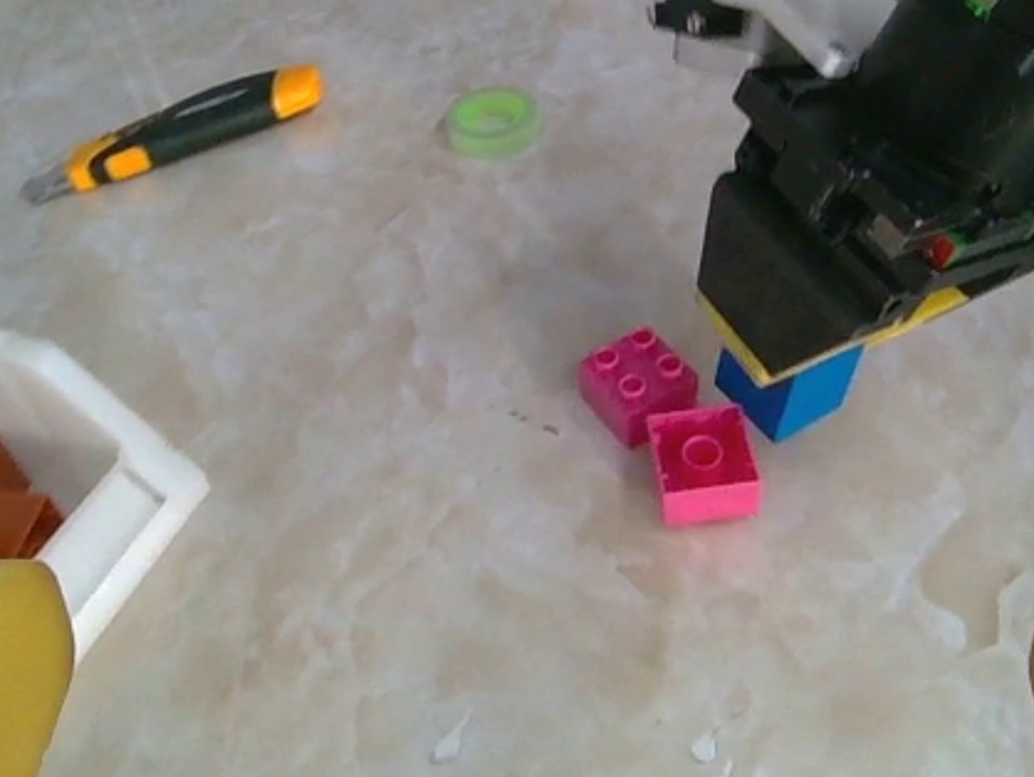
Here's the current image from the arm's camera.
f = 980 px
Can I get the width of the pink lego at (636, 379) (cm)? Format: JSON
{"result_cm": 3.4}
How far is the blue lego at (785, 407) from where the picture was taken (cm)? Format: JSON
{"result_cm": 31.3}
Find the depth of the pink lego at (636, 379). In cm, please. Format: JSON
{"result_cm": 34.1}
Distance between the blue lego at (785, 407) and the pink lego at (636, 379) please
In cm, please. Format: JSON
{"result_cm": 5.3}
